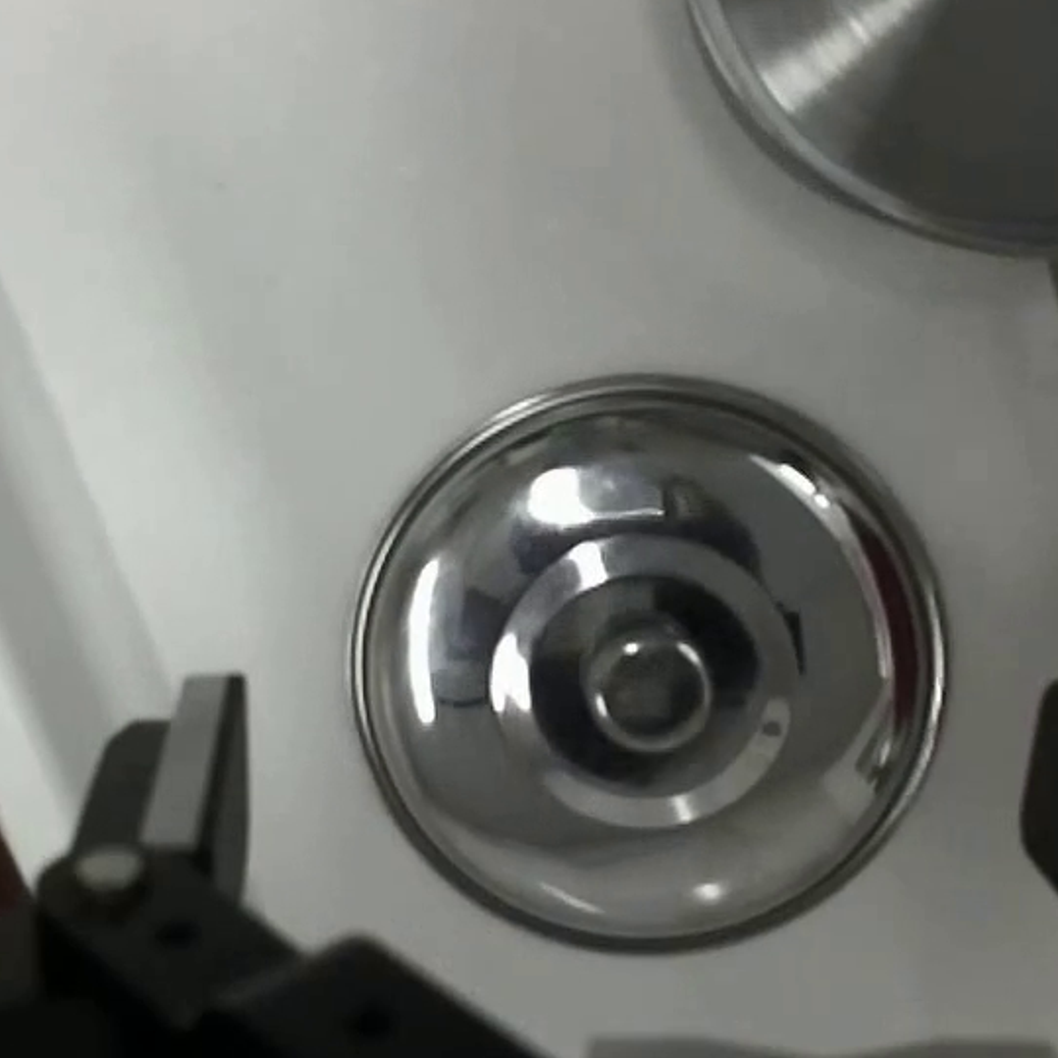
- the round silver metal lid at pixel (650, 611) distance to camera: 22.8 centimeters
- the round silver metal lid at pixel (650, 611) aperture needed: 9.3 centimeters
